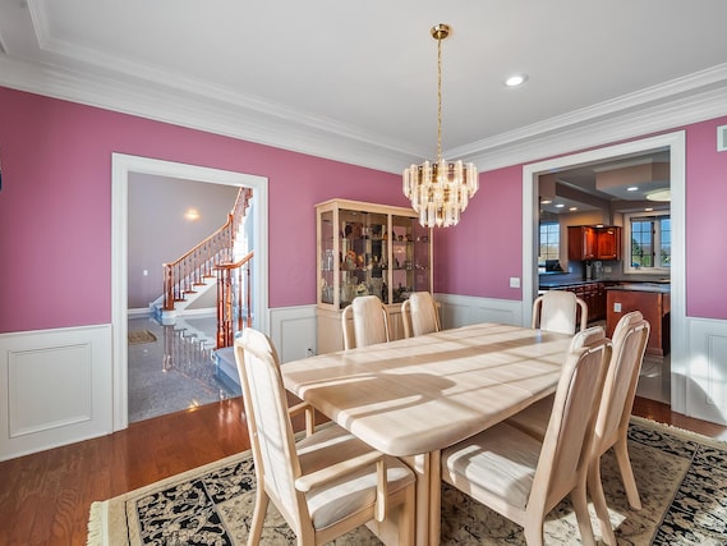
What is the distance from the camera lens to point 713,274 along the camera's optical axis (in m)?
2.83

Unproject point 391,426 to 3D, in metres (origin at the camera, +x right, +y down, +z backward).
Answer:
(0.10, 0.53, -1.23)

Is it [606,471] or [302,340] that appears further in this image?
[302,340]

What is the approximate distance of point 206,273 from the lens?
8843 mm

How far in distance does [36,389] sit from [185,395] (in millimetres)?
1179

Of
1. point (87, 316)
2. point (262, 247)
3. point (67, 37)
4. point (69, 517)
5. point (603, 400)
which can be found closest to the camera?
point (603, 400)

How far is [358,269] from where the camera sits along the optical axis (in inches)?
155

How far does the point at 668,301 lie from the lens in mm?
4586

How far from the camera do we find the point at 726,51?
7.67 feet

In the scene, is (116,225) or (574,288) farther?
(574,288)

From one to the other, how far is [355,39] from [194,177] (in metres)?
1.77

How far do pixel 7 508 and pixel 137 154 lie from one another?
235 cm

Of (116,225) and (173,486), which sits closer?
(173,486)

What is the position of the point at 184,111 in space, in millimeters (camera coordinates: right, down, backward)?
(-1487, -1340, -2982)

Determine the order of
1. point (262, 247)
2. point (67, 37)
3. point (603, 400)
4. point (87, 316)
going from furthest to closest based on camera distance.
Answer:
point (262, 247) → point (87, 316) → point (67, 37) → point (603, 400)

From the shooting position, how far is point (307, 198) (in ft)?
12.4

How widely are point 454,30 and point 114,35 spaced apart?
2.07m

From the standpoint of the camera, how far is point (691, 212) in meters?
2.93

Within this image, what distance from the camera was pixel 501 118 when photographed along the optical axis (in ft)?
11.2

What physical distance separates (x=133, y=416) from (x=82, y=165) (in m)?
2.00

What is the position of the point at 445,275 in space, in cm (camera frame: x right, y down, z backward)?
(114, 4, -492)

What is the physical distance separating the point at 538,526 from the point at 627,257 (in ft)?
27.8

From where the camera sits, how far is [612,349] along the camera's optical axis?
57.6 inches
